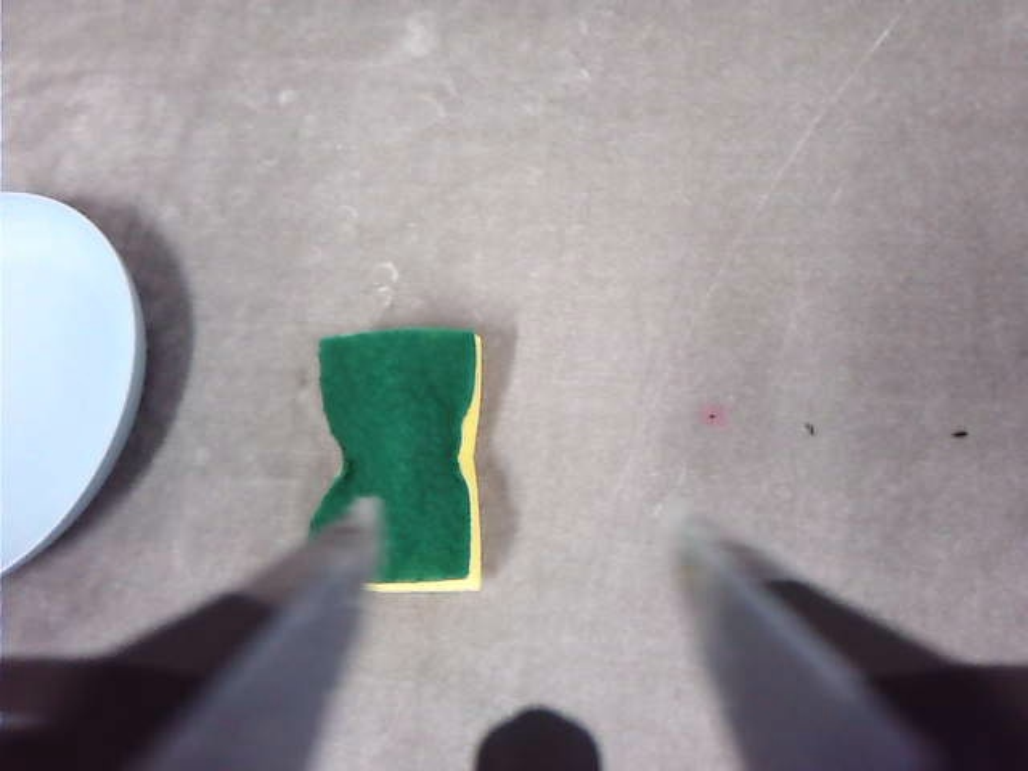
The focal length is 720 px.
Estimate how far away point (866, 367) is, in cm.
29.1
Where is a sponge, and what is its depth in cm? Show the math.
Location: (402, 389)
Opposite edges: (396, 330), (396, 590)
Apparent size = 590 − 330 = 260 px
Physical size ≈ 10.2 cm
Distance = focal length × physical size / apparent size = 720 × 10.2 / 260 = 28.2 cm
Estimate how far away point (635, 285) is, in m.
0.319
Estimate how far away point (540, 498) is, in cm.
30.1
